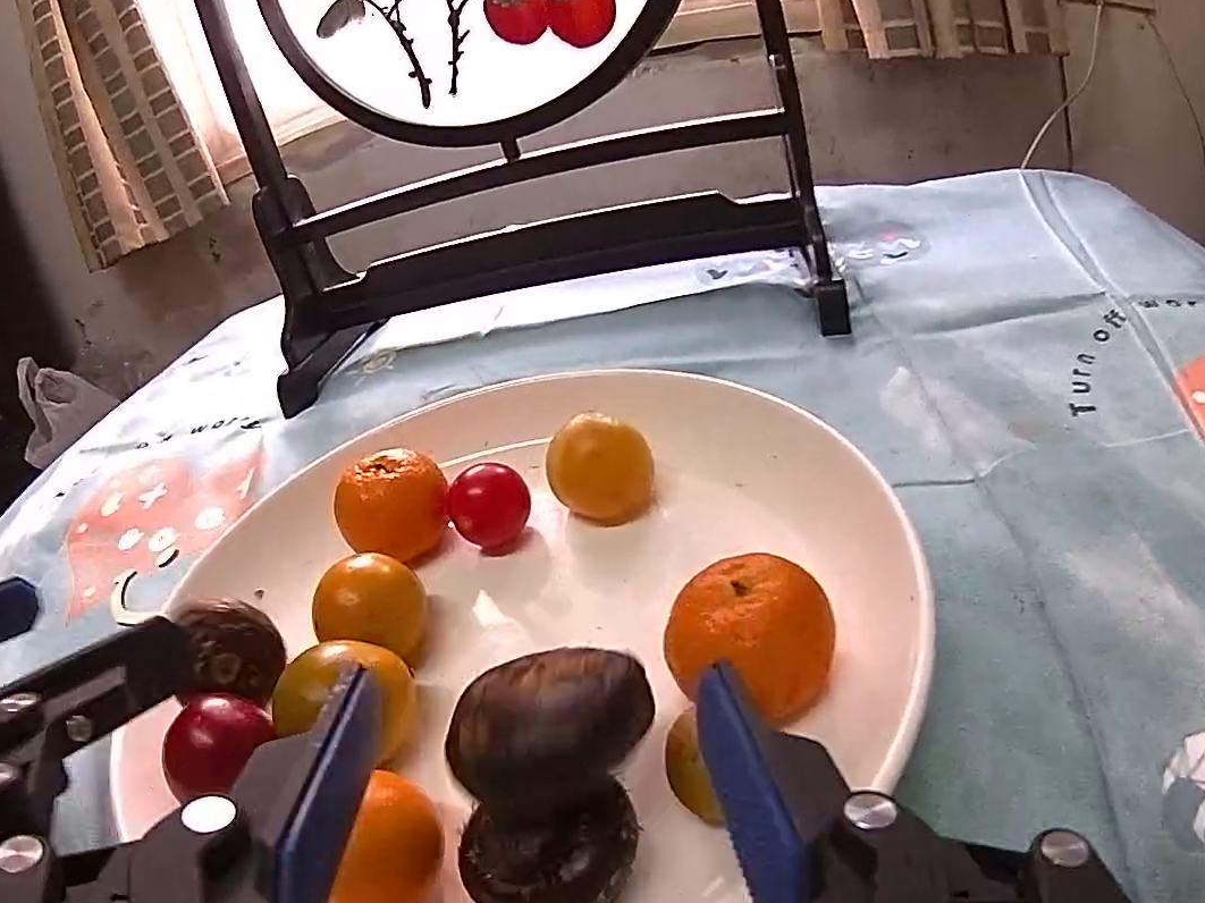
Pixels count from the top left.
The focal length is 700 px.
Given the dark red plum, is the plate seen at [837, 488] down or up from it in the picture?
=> up
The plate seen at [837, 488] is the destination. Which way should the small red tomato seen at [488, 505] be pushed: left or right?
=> right
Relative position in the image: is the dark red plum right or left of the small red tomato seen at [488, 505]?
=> left
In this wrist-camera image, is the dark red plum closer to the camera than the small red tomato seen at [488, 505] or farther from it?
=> closer
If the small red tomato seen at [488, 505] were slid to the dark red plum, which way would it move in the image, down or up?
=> down
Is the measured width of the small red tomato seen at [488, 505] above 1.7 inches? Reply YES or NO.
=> NO
